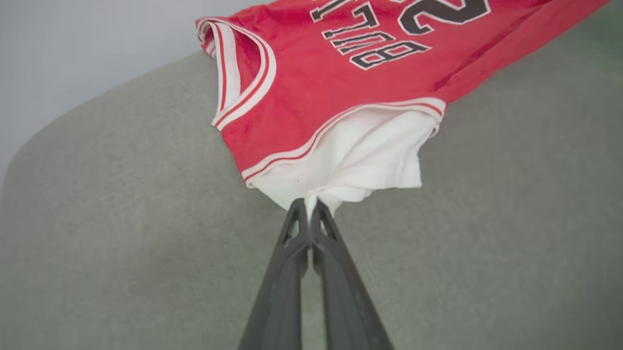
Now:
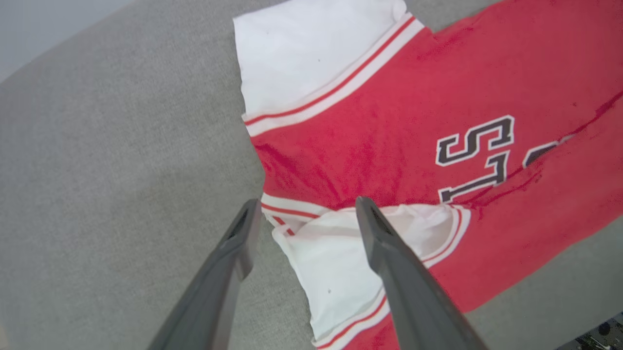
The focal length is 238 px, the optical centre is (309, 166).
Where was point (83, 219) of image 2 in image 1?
[120, 239]
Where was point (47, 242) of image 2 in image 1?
[77, 264]
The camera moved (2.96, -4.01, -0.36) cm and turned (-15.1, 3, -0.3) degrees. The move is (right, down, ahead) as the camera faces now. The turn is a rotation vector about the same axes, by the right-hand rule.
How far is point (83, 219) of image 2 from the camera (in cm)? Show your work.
In image 1: (120, 239)
Lens distortion: too large to triangulate
Depth by eye ≈ 21.4 cm
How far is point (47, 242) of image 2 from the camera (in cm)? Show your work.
In image 1: (77, 264)
Lens distortion: too large to triangulate
Depth by eye ≈ 21.3 cm
